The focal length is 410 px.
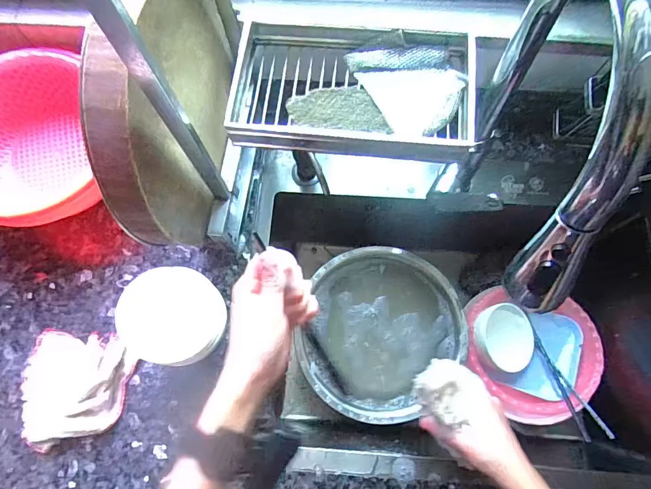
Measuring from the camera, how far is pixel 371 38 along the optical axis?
0.487 meters

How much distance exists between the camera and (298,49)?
1.650 ft

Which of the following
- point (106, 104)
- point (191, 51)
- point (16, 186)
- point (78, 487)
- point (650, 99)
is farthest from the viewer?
point (16, 186)

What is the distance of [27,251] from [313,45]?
1.682 ft

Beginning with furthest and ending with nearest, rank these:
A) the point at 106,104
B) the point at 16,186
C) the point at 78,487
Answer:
1. the point at 16,186
2. the point at 78,487
3. the point at 106,104

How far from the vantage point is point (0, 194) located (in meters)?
0.572

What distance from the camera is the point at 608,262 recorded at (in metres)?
0.652

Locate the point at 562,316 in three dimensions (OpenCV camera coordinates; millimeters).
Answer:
(397, 121, 682)

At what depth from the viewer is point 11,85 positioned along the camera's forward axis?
1.897 feet

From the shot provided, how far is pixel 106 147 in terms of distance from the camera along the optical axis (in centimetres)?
35.8

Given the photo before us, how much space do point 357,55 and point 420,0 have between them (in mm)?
87

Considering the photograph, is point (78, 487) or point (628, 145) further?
point (78, 487)

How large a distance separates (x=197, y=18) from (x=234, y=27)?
0.159 feet

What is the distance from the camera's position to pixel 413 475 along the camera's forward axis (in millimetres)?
495

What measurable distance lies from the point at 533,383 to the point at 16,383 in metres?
0.755

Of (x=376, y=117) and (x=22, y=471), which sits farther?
(x=22, y=471)

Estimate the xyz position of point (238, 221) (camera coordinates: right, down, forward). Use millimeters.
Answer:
(-128, -34, 597)

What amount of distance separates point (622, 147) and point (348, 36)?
1.206 feet

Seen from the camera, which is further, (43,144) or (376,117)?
(43,144)

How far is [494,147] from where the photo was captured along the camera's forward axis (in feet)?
2.056

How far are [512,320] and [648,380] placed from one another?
199 millimetres

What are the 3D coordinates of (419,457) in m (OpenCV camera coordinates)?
(0.116, 0.263, 0.503)

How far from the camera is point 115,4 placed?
0.839ft
